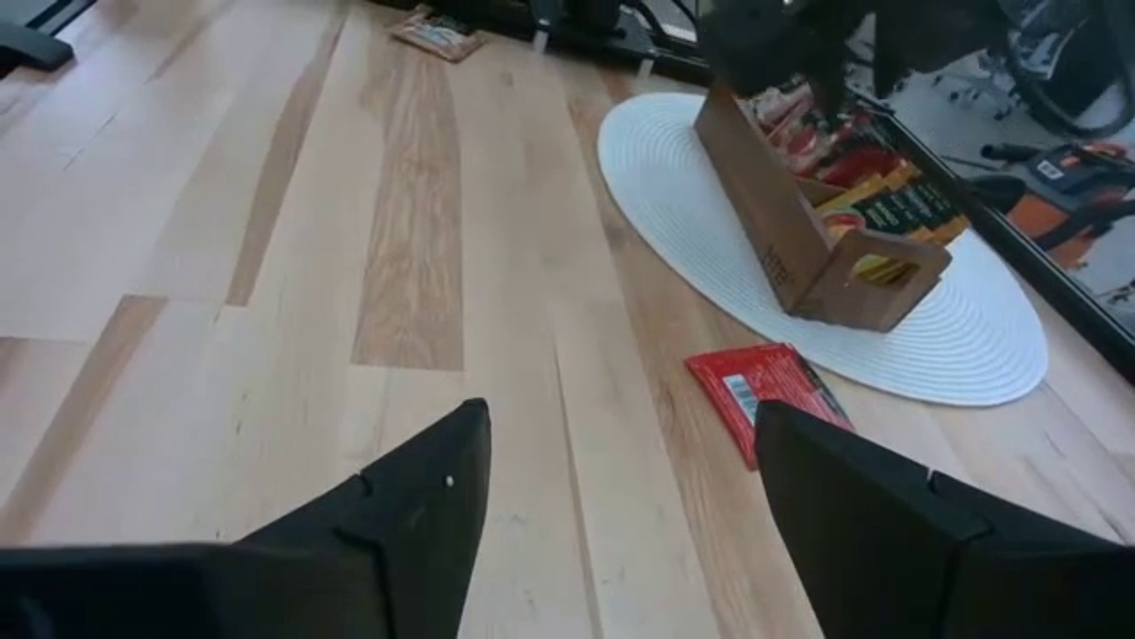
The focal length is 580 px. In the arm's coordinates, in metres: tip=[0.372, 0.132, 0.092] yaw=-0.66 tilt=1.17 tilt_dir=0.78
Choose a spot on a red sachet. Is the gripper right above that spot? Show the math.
Red sachet: at (747, 375)
Where the gripper would land: (497, 615)
Error right in the image ~ 0.116 m
Error up in the image ~ 0.126 m
Image right, in the arm's axes = (cos(yaw), sin(yaw)) = (cos(-0.66), sin(-0.66)) = (0.790, -0.613)
Image up, in the arm's axes = (-sin(yaw), cos(yaw)) = (0.613, 0.790)
Move = error right * image right + error up * image up = 0.116 * (0.790, -0.613) + 0.126 * (0.613, 0.790) = (0.169, 0.028) m
Goal = tip + move = (0.372, 0.132) + (0.169, 0.028) = (0.541, 0.160) m
Length of the move = sqrt(0.169**2 + 0.028**2) = 0.171 m
Lined up (within 0.02 m)? 0.171 >= 0.02, so no
